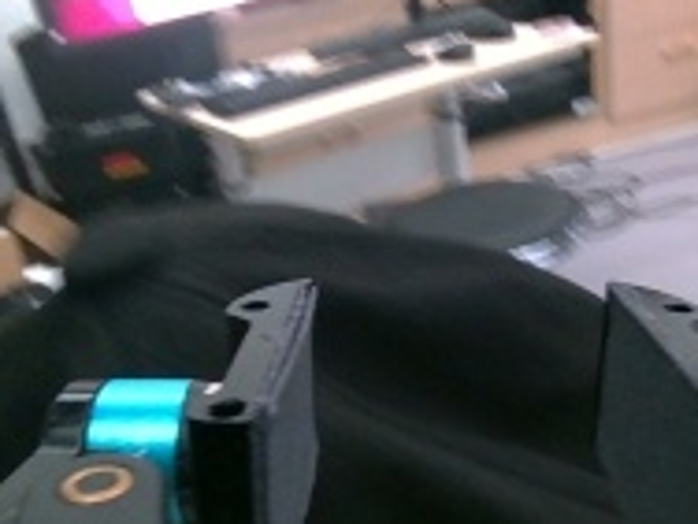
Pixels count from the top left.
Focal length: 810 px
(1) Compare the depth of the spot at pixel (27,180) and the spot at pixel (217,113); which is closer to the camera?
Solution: the spot at pixel (217,113)
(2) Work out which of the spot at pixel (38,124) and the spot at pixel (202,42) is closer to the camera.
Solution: the spot at pixel (202,42)
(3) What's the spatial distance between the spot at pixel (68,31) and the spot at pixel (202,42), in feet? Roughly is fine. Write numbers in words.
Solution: one foot
